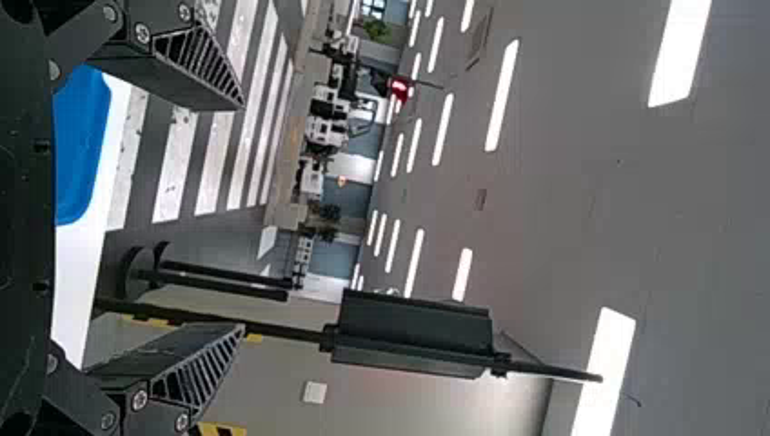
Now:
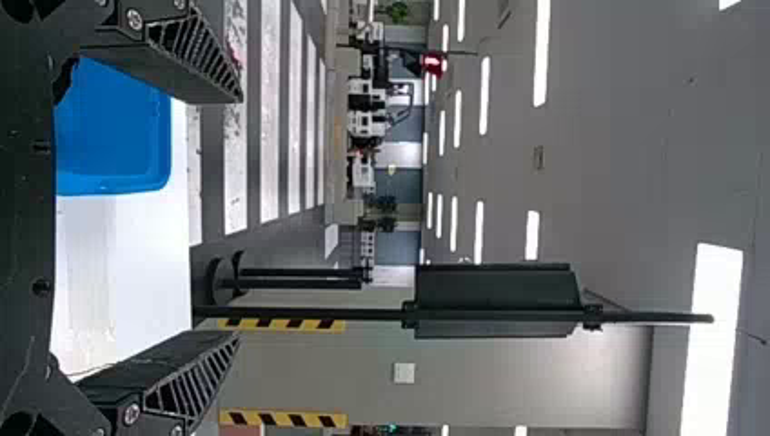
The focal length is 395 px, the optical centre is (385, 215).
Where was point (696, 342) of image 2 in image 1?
[586, 399]
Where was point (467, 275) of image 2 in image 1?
[393, 307]
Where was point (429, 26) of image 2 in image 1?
[404, 50]
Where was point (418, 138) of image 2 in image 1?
[373, 155]
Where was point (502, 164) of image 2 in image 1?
[447, 198]
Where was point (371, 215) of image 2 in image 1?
[313, 222]
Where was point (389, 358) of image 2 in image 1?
[302, 376]
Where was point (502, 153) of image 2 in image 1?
[449, 187]
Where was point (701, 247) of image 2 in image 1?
[604, 312]
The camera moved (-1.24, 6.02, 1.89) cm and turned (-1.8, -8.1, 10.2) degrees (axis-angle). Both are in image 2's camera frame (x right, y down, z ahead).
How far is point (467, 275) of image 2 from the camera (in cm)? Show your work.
Same point in image 1: (393, 307)
Lens distortion: small
Without the rotation = (393, 307) rotated by (1.8, 8.1, -10.2) degrees = (464, 288)
Disparity in y = 288 - 275 = 13 px
Pixels from centre = 288 - 215 = 73 px
Depth = (focal length · move down - pixels from centre · move ahead) / disparity = (395 · 6.02 - 73 · 1.89) / 13 = (2377.9 - 137.97) / 13 = 2239.93 / 13 = 172.3 cm
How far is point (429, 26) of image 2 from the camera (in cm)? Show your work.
Same point in image 1: (404, 50)
Lens distortion: small
Without the rotation = (404, 50) rotated by (1.8, 8.1, -10.2) degrees = (429, 27)
Disparity in y = 27 - 26 = 1 px, too small to triangulate
Depth ≈ 955.8 cm
